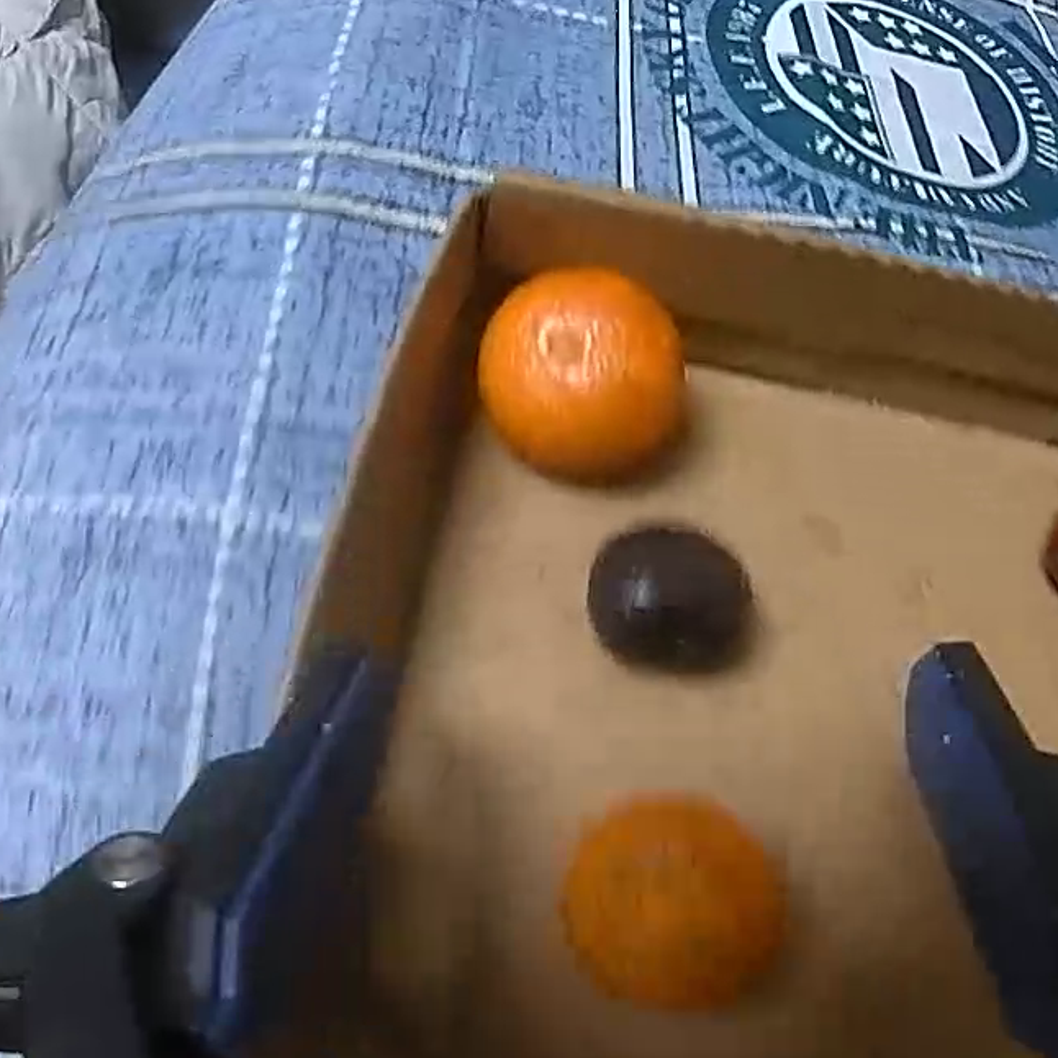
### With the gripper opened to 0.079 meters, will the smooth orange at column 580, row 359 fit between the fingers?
Yes.

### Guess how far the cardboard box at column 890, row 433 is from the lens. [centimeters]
19.8 centimeters.

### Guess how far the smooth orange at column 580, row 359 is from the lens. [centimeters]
16.0 centimeters.

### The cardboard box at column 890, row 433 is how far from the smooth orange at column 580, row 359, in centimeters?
7.2 centimeters.

